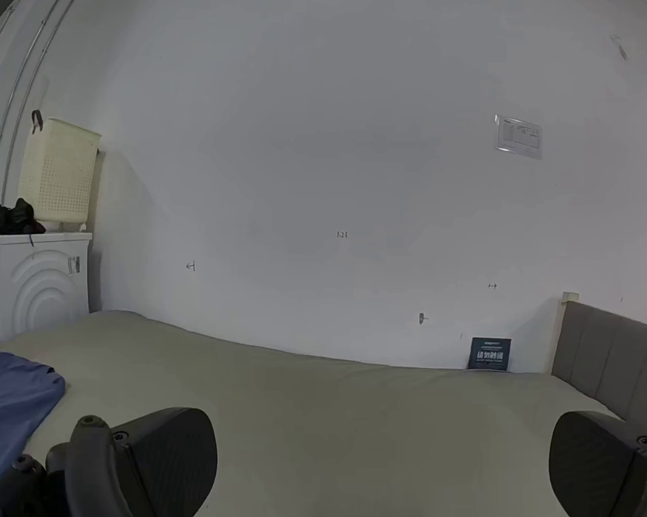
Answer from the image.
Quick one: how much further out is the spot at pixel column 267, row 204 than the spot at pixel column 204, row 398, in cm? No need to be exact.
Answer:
46
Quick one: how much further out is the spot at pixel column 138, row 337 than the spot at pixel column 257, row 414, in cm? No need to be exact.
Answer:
36
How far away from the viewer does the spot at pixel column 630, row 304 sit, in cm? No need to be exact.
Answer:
90
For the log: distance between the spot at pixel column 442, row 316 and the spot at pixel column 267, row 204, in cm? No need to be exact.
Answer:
81
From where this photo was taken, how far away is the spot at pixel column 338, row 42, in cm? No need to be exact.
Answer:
109
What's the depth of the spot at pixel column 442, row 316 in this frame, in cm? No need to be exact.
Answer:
107
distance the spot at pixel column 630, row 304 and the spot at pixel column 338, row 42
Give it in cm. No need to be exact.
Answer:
185
